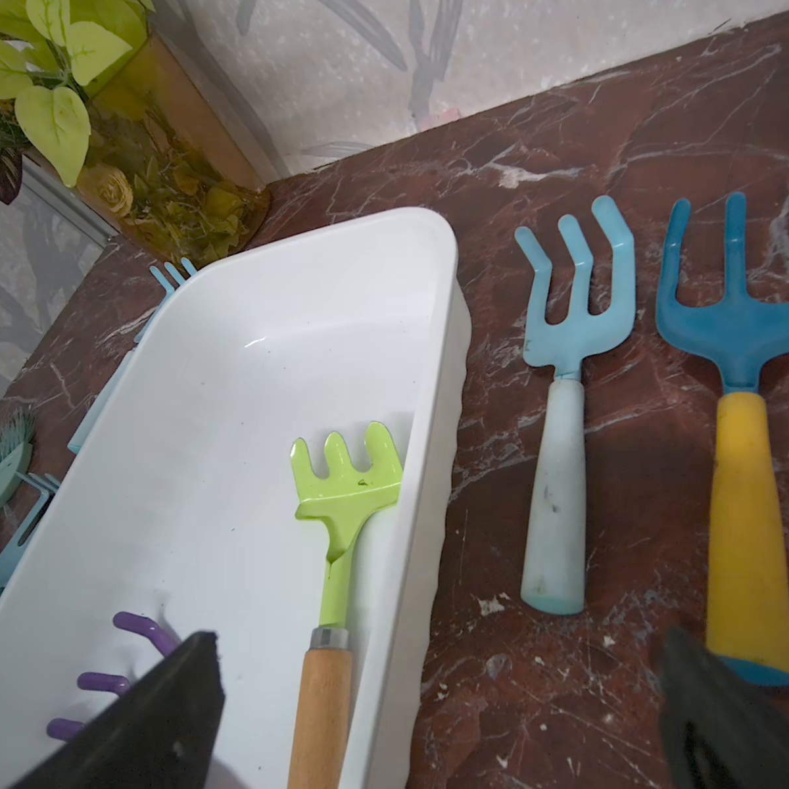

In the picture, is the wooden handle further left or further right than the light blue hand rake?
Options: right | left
left
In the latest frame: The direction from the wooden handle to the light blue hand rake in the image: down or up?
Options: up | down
up
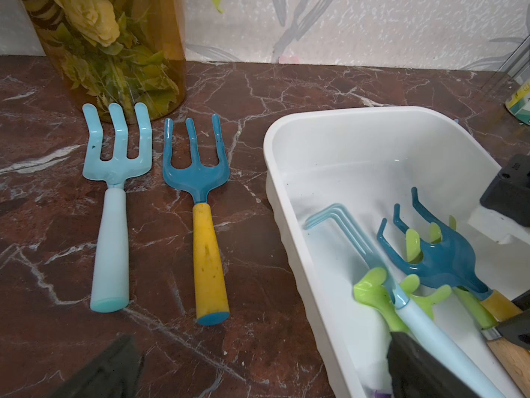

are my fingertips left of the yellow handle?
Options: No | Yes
No
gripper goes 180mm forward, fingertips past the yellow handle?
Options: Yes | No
Yes
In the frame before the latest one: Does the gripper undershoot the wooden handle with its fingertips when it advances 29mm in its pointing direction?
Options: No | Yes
Yes
